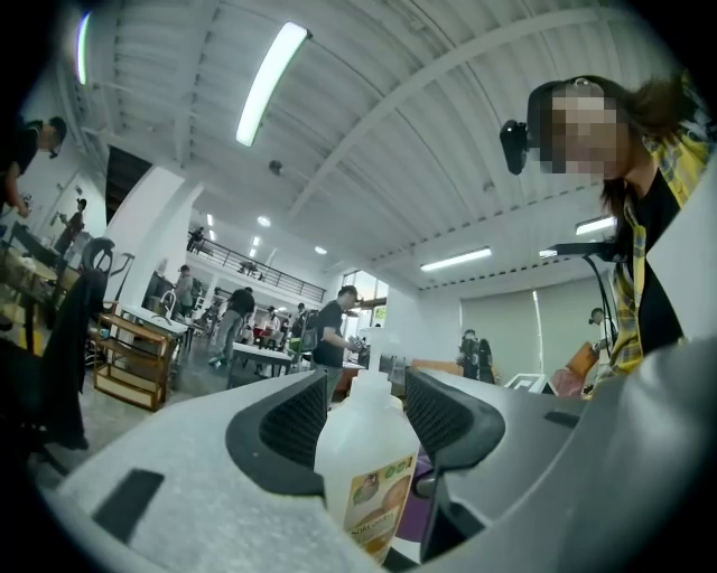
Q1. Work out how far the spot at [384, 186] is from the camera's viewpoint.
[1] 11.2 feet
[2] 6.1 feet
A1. 2

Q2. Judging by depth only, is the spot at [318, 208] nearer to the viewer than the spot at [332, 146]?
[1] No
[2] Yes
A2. 1

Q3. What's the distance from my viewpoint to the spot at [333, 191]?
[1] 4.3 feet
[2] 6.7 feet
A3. 2

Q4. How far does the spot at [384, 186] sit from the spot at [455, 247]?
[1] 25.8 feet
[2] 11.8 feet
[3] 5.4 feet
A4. 3

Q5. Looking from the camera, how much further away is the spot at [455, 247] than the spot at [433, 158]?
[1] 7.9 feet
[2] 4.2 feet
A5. 2

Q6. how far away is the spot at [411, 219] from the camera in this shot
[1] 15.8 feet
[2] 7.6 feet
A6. 2

